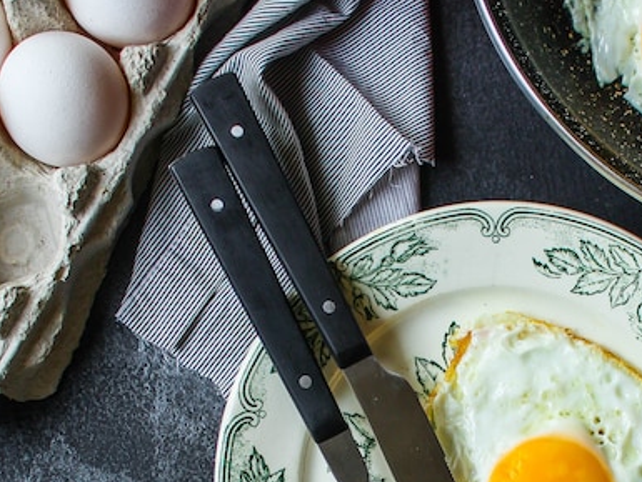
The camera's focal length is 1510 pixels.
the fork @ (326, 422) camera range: 492 millimeters.
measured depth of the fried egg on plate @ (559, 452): 493 millimeters.
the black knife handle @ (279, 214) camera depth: 493 millimeters.
